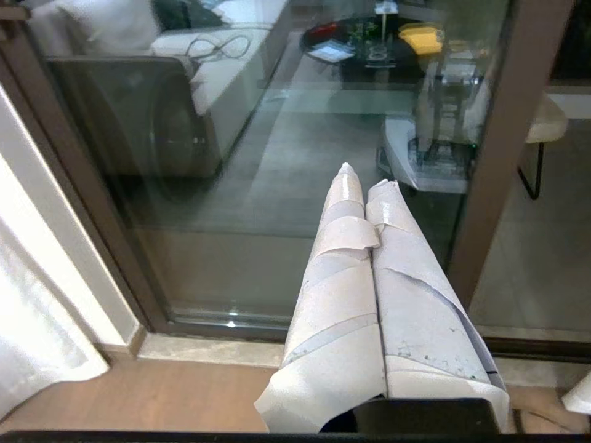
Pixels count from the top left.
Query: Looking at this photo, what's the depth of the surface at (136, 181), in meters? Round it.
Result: The depth is 1.00 m.
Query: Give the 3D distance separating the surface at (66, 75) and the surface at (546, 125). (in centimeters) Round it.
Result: 167 cm
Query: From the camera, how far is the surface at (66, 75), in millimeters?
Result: Looks like 828 mm.
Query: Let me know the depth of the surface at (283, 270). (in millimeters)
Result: Around 1143 mm.
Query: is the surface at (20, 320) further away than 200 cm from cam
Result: nope
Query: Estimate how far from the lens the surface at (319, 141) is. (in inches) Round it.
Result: It's roughly 33 in from the lens.
